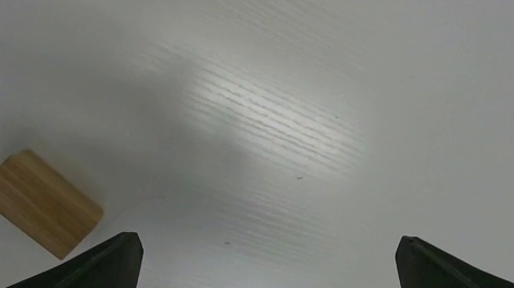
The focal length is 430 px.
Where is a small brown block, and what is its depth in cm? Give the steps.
Location: (25, 189)
Edges: (18, 228), (61, 177)
Apparent span = √((61 - 18)² + (228 - 177)²) = 67 px
Actual span ≈ 3.7 cm
Depth = focal length × actual span / apparent span = 430 × 3.7 / 67 = 23.7 cm
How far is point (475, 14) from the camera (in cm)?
29.9
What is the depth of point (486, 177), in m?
0.330
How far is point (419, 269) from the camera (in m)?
0.127
